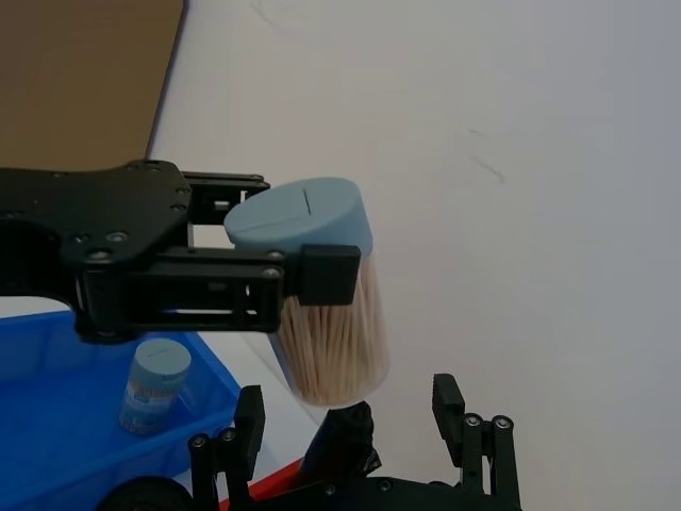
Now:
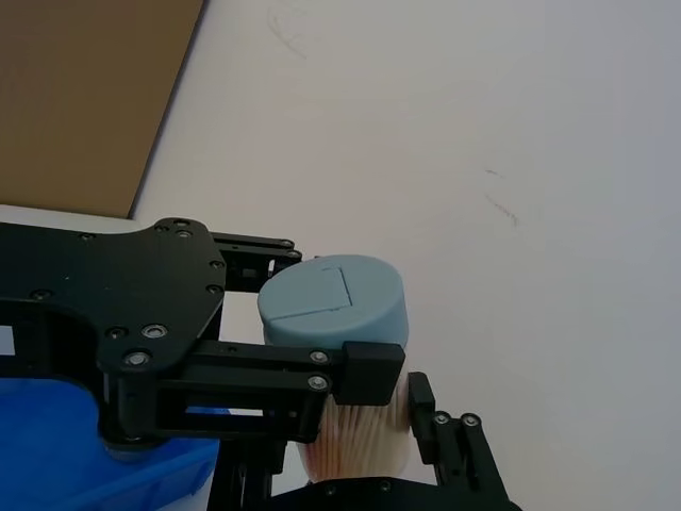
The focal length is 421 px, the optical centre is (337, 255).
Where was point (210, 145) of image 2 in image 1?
[204, 131]
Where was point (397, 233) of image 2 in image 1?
[389, 201]
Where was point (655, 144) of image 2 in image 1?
[633, 89]
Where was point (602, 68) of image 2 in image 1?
[578, 18]
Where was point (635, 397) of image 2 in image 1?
[624, 339]
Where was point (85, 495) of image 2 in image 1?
[104, 459]
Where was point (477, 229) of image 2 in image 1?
[465, 189]
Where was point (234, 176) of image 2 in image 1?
[230, 160]
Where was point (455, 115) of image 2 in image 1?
[438, 79]
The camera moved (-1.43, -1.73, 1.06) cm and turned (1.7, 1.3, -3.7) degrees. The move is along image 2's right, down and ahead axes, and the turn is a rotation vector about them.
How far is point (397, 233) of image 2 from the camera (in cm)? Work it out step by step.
In image 1: (389, 201)
Lens distortion: small
Corrected for the turn = (389, 201) rotated by (-1.7, -1.3, 3.7) degrees = (382, 217)
Shift in y = 217 - 233 = -16 px
Pixels from centre = 217 - 255 = -38 px
Depth = (focal length * move down - pixels from centre * move ahead) / shift = (421 * (-1.73) - (-38) * 1.06) / (-16) = (-728.33 - (-40.28)) / (-16) = -688.05 / (-16) = 43.0 cm
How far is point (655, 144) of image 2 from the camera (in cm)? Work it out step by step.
In image 1: (633, 89)
Lens distortion: small
Corrected for the turn = (633, 89) rotated by (-1.7, -1.3, 3.7) degrees = (625, 124)
Shift in x = 625 - 655 = -30 px
Pixels from centre = 625 - 337 = 288 px
Depth = (focal length * move right - pixels from centre * move ahead) / shift = (421 * (-1.43) - 288 * 1.06) / (-30) = (-602.03 - 305.28) / (-30) = -907.31 / (-30) = 30.2 cm
